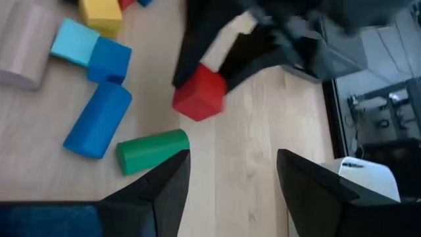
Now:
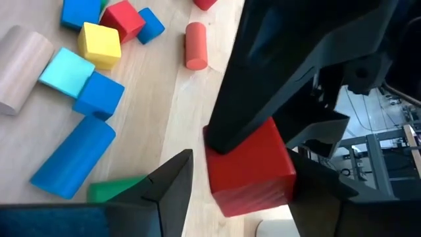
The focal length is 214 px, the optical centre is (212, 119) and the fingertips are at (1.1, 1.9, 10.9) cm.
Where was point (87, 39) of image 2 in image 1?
[86, 5]
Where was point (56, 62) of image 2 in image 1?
[62, 33]
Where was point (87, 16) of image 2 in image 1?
out of view
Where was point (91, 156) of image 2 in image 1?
[112, 117]
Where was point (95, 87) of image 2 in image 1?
[102, 51]
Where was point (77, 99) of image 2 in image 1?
[88, 67]
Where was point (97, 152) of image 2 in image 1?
[117, 114]
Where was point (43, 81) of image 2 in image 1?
[54, 52]
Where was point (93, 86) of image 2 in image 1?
[100, 51]
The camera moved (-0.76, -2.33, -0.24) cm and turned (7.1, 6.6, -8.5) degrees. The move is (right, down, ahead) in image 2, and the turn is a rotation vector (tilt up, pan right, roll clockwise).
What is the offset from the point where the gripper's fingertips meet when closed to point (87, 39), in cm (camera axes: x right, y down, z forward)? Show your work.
Same point in image 1: (86, 5)
Lens distortion: small
With the camera's turn undone = (86, 5) rotated by (-7.1, -6.6, 8.5) degrees = (77, 12)
Shift in y = 12 - 39 = -27 px
Pixels from centre = 12 - 119 = -107 px
Depth = (focal length * move down - pixels from centre * move ahead) / shift = (214 * (-2.33) - (-107) * (-0.24)) / (-27) = (-498.62 - 25.68) / (-27) = -524.3 / (-27) = 19.4 cm
Right of the camera = (x - centre x) * depth / focal length = (87 - 212) * 19.4 / 214 = -11.3 cm
Down from the camera = (y - centre y) * depth / focal length = (39 - 119) * 19.4 / 214 = -7.3 cm
From the fingertips = (right, down, depth) - fingertips = (-11.3, -7.3, 19.4) - (1.1, 1.9, 10.9) = (-12.4, -9.2, 8.5) cm
If I closed now, would that point be between the fingertips? no
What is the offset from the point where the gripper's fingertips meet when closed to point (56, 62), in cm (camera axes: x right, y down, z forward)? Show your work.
Same point in image 1: (62, 33)
Lens distortion: small
With the camera's turn undone = (62, 33) rotated by (-7.1, -6.6, 8.5) degrees = (44, 33)
Shift in y = 33 - 62 = -29 px
Pixels from centre = 33 - 119 = -86 px
Depth = (focal length * move down - pixels from centre * move ahead) / shift = (214 * (-2.33) - (-86) * (-0.24)) / (-29) = (-498.62 - 20.64) / (-29) = -519.26 / (-29) = 17.9 cm
Right of the camera ≈ -13.2 cm
Down from the camera ≈ -4.8 cm
From the fingertips = (right, down, depth) - fingertips = (-13.2, -4.8, 17.9) - (1.1, 1.9, 10.9) = (-14.3, -6.7, 7.0) cm
If I closed now, would that point be between the fingertips? no
